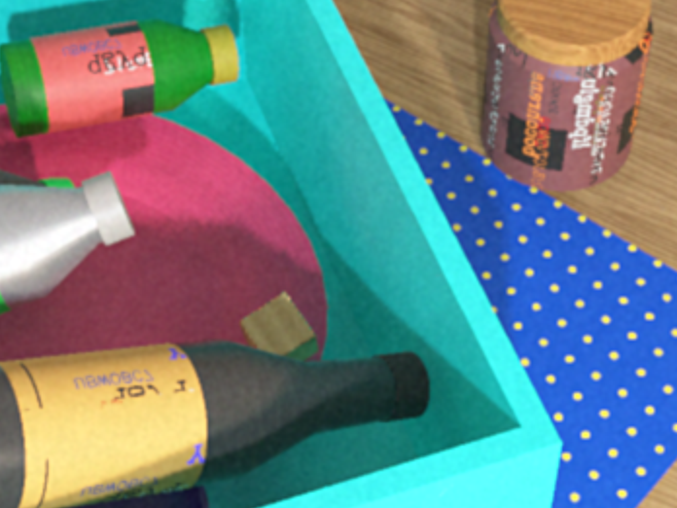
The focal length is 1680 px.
Range to the block at <279, 329>? [millimeters] A rough figure will do.
781 mm

Using depth, how far is the bottle at <117, 423> from the block at <279, 329>? [millimeters] A rough figure will do.
147 mm

Distance of point <646, 405> relative to point <226, 380>? [millimeters] A rough figure will do.
268 mm

camera to the bottle at <117, 423> distance pls
[millimeters] A rough figure will do.
650 mm

Quick one: depth of point <370, 205>? [millimeters] A rough figure will do.
782 mm

